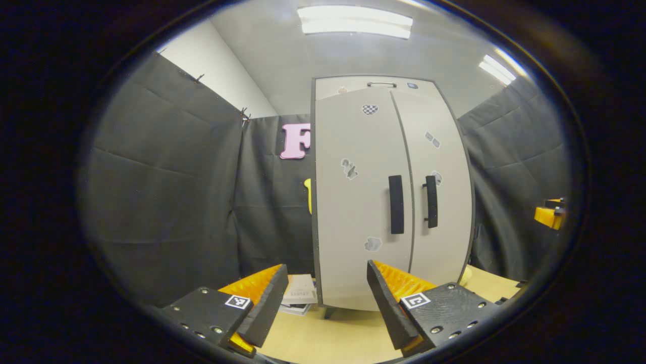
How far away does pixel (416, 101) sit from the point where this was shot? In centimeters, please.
36.9

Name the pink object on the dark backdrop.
A letter F

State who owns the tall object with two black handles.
I can't tell from the photo who owns it.

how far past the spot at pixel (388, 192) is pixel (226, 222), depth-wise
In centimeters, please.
54.8

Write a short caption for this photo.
Robot gripper facing a two-door cabinet

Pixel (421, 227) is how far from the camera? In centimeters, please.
30.7

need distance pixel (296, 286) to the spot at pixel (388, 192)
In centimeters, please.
63.8

